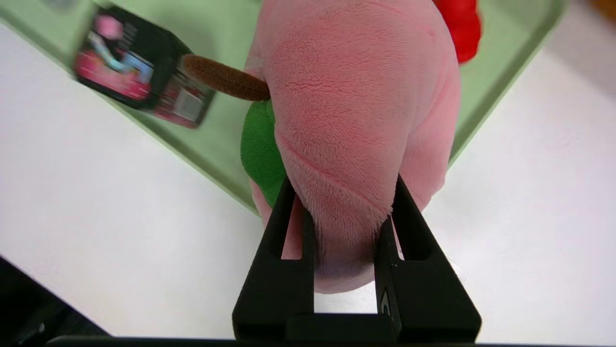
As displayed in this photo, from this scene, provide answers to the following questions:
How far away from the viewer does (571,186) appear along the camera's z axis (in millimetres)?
246

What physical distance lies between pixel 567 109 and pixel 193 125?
28.8 cm

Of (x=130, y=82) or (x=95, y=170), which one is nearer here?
(x=130, y=82)

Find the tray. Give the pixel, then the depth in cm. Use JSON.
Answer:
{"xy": [505, 72], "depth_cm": 24.4}

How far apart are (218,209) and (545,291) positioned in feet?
0.85

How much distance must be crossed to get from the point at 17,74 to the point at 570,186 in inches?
16.95

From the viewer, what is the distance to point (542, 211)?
9.62 inches

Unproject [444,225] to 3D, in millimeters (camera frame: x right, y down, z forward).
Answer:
(103, 36, 240)

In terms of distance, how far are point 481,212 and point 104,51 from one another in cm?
26.6

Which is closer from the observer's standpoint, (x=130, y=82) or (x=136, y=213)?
(x=130, y=82)

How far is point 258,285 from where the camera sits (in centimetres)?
7.6

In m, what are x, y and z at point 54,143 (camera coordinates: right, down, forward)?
(-0.190, -0.025, 0.230)

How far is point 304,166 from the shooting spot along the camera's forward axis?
9.5 centimetres

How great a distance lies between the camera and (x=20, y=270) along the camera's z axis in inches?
9.04

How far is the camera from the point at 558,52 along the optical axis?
0.25 meters

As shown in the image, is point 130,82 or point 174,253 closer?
point 130,82

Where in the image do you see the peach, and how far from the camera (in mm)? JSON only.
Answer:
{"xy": [355, 120], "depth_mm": 92}

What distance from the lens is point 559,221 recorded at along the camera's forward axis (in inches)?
9.63

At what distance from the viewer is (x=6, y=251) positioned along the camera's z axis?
22.6 cm
